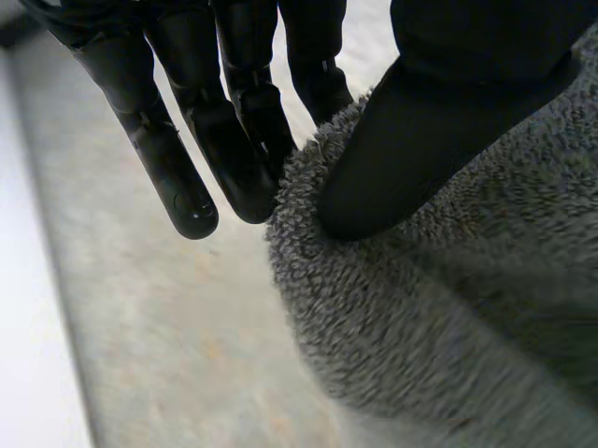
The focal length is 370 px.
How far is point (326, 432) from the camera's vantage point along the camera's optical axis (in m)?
0.502

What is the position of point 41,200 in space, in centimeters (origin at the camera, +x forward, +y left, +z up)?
(83.2, 59.1, 6.2)

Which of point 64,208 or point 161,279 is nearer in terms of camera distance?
point 161,279

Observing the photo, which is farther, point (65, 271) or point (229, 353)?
point (65, 271)

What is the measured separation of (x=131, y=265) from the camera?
69.9 cm

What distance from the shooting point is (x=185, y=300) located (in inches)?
25.19

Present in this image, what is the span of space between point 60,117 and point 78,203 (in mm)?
313

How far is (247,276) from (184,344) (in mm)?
151

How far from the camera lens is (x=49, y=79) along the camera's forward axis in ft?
3.394

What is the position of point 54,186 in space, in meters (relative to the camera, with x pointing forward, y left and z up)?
(0.843, 0.569, 0.095)

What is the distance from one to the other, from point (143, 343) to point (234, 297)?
0.176 metres

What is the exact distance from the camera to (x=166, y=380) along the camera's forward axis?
58.5 centimetres

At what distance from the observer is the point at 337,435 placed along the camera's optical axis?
0.499 metres

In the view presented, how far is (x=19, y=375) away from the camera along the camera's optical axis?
60.0 cm

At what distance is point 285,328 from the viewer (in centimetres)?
57.9

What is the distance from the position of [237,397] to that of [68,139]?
763mm

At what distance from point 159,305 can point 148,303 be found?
2.5cm

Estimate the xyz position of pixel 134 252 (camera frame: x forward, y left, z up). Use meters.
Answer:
(0.710, 0.322, -0.049)

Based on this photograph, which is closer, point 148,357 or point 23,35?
point 148,357

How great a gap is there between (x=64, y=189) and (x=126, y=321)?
38.5 cm

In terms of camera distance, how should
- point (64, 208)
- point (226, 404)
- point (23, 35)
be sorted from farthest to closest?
point (23, 35) → point (64, 208) → point (226, 404)

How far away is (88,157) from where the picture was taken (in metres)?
0.859

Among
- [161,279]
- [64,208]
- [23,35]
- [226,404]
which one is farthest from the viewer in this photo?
[23,35]
